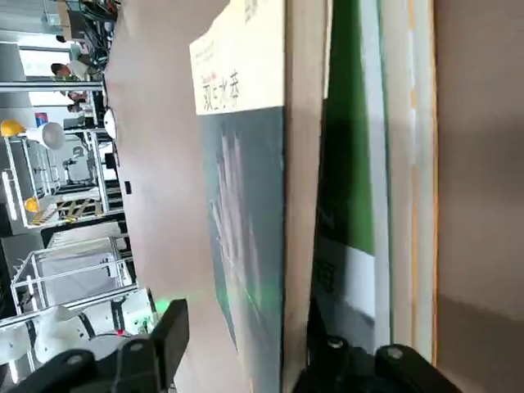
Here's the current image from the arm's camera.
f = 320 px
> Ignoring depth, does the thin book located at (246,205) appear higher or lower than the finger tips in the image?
higher
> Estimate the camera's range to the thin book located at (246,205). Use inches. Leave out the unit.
5.9
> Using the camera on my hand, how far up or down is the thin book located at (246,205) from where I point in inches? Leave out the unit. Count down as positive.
-2.0
